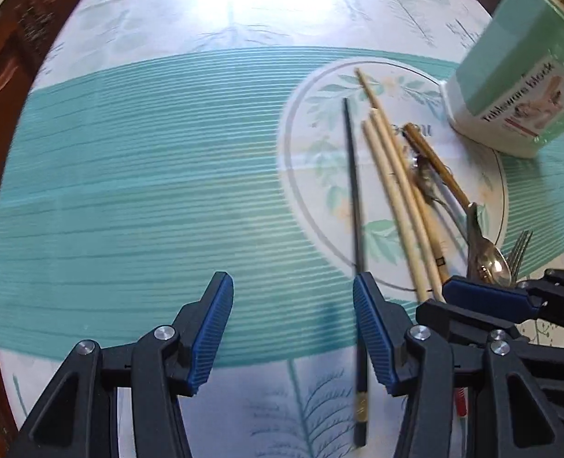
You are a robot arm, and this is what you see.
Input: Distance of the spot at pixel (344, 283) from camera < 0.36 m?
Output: yes
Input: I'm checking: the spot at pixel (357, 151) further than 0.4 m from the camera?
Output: no
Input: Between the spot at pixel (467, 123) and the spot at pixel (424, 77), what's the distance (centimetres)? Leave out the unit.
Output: 5.8
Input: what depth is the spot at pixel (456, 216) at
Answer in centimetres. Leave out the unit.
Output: 16.9
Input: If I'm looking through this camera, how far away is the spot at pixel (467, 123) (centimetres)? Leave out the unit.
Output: 18.0
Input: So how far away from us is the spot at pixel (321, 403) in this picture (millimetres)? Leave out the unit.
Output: 136
